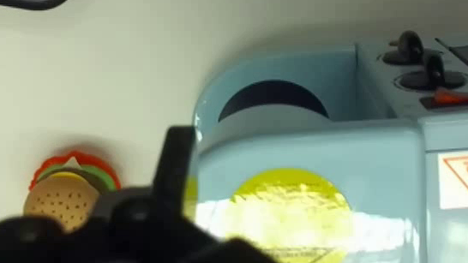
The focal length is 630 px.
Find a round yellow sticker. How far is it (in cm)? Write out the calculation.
Pixel: (291, 213)
Endpoints: (240, 186), (348, 248)
Apparent span = sqrt((348 - 240)^2 + (248 - 186)^2) = 125 px
Real span ≈ 6.3 cm
Distance = focal length * real span / apparent span = 630 * 6.3 / 125 = 31.8 cm
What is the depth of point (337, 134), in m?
0.31
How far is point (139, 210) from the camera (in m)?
0.12
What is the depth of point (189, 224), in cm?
11.2
